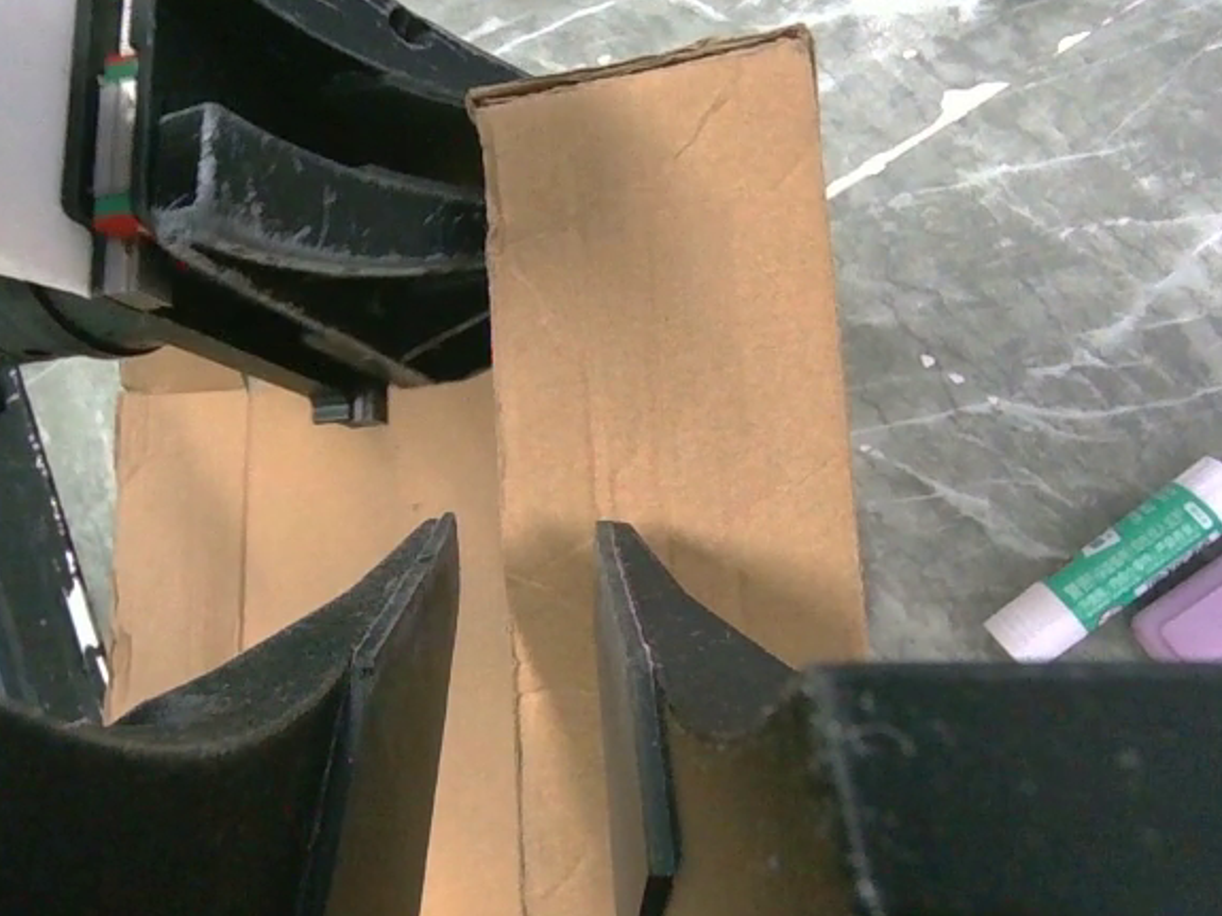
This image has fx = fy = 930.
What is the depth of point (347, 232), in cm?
15.9
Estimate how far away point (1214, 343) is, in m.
0.279
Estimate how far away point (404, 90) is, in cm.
17.6
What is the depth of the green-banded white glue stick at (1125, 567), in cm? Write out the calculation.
Physical size ≈ 2.0 cm
Edge pixels: (1102, 535), (1146, 594)
Size in the image = √((1146 − 1102)² + (594 − 535)²) = 74 px
Distance = focal length × physical size / size in the image = 930 × 2.0 / 74 = 25.1 cm
